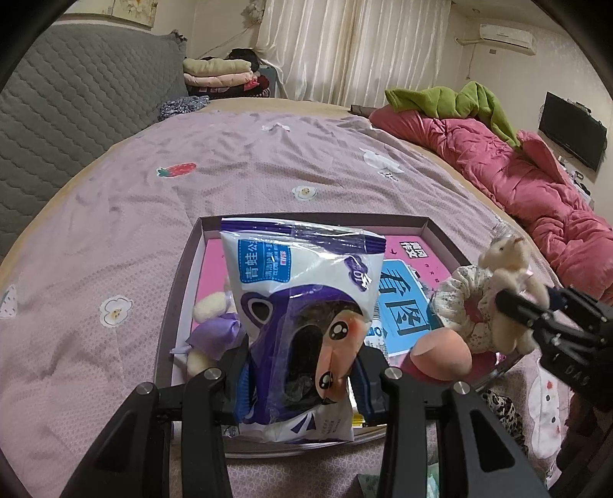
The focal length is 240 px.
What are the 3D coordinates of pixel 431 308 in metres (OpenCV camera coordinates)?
(0.124, 0.040, 0.205)

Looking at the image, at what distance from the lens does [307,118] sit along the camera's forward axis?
717 mm

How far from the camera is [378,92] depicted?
2100 mm

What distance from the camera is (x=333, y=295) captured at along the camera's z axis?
9.0 centimetres

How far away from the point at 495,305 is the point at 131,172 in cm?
56.6

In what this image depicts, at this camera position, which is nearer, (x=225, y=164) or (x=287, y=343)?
(x=287, y=343)

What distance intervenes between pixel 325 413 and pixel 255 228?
8.8 cm

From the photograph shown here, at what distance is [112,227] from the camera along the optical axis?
0.23 meters

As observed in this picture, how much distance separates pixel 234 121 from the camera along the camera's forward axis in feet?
1.98

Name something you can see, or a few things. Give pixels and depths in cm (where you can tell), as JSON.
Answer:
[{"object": "peach sponge", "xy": [440, 354], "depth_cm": 13.8}, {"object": "lilac sheet", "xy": [249, 160], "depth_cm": 39.1}, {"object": "floral scrunchie", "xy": [465, 302], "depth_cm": 19.9}, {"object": "pink quilt", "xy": [518, 180]}, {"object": "shallow tray", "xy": [184, 268], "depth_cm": 18.9}, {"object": "grey headboard", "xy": [58, 107]}]

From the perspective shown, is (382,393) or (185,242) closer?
(382,393)

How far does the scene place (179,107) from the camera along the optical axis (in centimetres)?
85.3

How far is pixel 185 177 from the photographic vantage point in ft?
1.12

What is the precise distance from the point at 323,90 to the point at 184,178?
2.56m

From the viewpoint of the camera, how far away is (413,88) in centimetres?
205.7

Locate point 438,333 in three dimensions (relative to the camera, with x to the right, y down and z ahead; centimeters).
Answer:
(10.1, 4.9, 15.2)

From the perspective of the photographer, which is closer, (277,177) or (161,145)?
(277,177)
